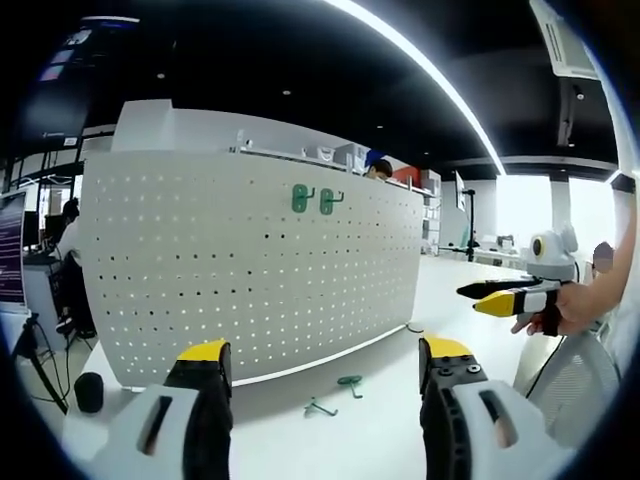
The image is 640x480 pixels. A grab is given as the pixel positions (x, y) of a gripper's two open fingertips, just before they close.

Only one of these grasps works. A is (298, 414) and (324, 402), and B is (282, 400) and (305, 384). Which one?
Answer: A

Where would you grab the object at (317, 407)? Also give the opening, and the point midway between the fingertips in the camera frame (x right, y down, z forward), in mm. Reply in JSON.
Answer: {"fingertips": [[298, 419], [328, 401]], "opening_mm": 62, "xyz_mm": [-13, 253, 249]}

